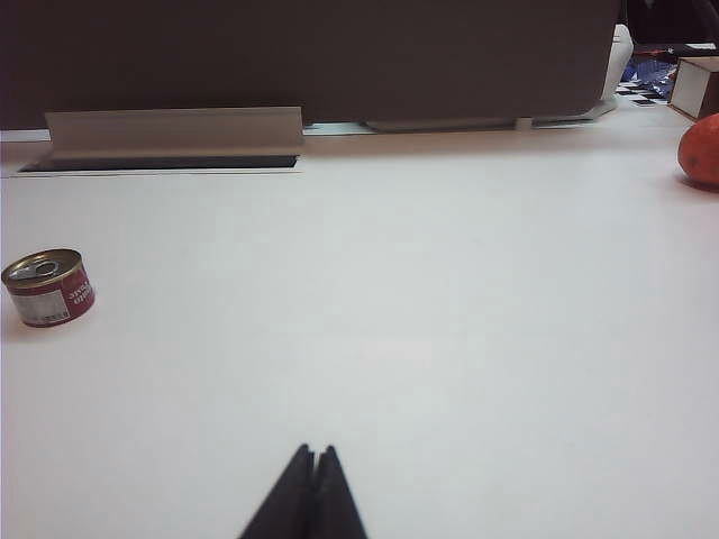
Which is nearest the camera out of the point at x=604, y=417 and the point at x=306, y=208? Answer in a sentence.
Of the point at x=604, y=417 and the point at x=306, y=208, the one in front from the camera's view is the point at x=604, y=417.
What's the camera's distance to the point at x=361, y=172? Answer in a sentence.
From where the picture was taken, the point at x=361, y=172 is about 63.2 cm away.
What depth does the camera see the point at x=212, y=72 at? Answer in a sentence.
Seen from the camera, the point at x=212, y=72 lies at a depth of 71.2 cm.
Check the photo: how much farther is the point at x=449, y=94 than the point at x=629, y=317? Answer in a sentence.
The extra depth of the point at x=449, y=94 over the point at x=629, y=317 is 35.3 cm.
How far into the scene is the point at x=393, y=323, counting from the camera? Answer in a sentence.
The z-distance from the camera to the point at x=393, y=323 is 36.7 cm.
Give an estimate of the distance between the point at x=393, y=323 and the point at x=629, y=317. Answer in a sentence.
The distance of the point at x=393, y=323 from the point at x=629, y=317 is about 16.7 cm.
